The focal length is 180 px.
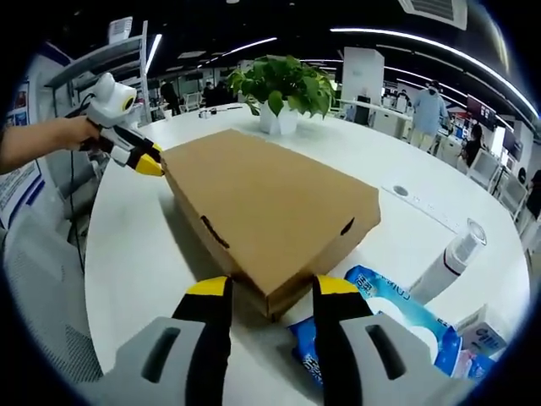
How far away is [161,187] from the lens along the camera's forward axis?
0.337 m

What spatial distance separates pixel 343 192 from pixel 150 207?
12.59 inches

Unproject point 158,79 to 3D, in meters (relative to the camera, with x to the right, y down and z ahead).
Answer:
(-3.875, -4.113, 4.135)

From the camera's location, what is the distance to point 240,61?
4.792 meters

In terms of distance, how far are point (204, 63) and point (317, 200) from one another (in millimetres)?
7030

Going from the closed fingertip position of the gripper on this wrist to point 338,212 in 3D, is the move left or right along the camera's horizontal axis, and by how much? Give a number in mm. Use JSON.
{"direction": "right", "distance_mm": 42}

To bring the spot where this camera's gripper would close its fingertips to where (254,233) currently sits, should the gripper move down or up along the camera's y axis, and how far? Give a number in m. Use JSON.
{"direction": "up", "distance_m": 0.033}

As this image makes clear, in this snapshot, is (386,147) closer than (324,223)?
No

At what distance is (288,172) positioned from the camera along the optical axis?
18.5 cm

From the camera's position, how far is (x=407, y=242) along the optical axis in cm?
21.5

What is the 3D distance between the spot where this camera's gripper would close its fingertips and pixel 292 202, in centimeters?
5.6

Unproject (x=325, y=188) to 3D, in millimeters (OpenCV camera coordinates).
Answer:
(50, -11, 161)

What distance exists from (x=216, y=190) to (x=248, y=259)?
0.270 feet

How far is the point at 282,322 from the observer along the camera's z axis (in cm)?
14.3

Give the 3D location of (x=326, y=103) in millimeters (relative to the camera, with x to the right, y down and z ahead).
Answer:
(181, -317, 505)

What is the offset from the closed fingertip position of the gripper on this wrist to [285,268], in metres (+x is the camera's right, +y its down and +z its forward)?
(-0.003, -0.016, -0.031)

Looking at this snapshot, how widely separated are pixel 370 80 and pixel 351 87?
0.672m

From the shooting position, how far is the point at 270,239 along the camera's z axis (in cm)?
11.4

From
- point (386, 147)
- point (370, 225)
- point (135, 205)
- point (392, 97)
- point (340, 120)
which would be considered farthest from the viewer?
point (392, 97)

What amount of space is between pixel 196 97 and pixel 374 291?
566.2 centimetres

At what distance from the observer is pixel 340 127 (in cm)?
77.4

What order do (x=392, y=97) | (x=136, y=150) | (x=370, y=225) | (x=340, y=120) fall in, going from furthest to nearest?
(x=392, y=97) → (x=340, y=120) → (x=136, y=150) → (x=370, y=225)

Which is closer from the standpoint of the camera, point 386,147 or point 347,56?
point 386,147

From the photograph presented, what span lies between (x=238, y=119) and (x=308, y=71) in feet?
1.641

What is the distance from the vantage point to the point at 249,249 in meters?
0.108

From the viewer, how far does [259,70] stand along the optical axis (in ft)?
1.397
